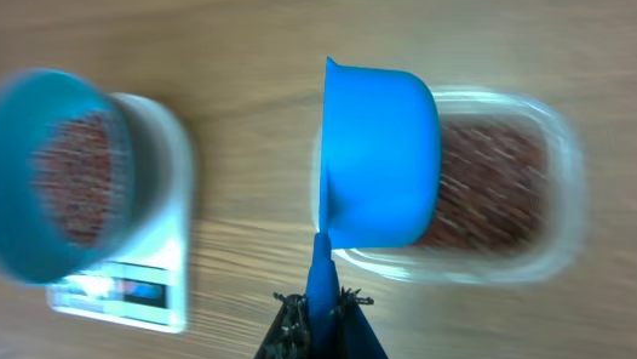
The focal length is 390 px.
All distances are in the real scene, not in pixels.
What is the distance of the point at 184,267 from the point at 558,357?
0.315 metres

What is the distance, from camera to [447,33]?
1.025ft

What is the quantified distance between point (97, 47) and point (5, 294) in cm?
29.9

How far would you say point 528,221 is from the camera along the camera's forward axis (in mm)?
288

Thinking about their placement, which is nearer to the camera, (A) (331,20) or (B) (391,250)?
(B) (391,250)

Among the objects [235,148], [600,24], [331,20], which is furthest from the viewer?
[235,148]

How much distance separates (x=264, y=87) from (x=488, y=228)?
227 mm

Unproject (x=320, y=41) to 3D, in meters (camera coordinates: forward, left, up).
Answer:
(0.347, -0.002, 0.122)

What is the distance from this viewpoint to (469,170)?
295mm

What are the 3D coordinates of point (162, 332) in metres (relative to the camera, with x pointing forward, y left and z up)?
(0.391, 0.152, -0.150)

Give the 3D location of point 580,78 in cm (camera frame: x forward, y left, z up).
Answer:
(28.1, -19.4, 7.5)

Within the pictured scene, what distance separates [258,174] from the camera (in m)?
0.363

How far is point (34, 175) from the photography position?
1.216 feet

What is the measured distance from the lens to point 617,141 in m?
0.272

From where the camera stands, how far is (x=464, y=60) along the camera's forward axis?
30.8 cm

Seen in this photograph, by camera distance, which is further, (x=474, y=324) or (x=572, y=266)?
(x=474, y=324)

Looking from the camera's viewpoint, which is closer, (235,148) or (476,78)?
(476,78)

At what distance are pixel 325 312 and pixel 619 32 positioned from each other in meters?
0.321

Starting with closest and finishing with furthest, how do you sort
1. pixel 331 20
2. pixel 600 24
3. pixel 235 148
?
pixel 600 24 < pixel 331 20 < pixel 235 148

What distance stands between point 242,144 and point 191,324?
17.8 cm

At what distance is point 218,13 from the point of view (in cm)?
38.3

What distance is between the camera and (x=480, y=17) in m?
0.305

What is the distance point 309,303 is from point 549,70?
0.292m
